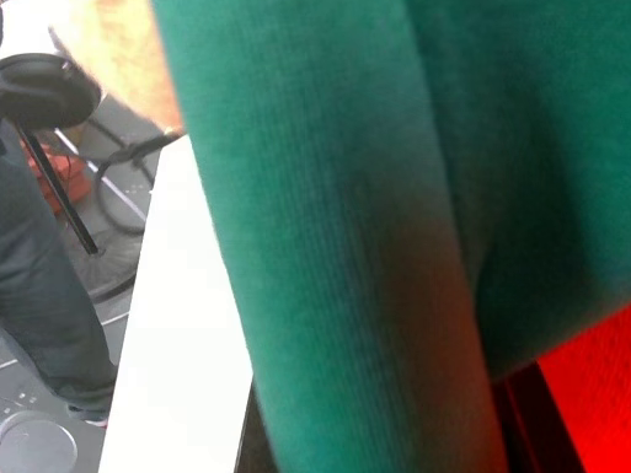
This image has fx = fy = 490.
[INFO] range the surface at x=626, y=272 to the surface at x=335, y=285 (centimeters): 4
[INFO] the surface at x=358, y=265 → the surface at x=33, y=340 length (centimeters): 99
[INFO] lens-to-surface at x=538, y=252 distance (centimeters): 6
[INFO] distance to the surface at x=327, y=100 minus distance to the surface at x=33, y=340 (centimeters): -83
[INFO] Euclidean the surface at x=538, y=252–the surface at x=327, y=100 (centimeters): 3
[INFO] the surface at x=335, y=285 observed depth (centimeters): 5
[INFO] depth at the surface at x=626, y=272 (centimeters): 6
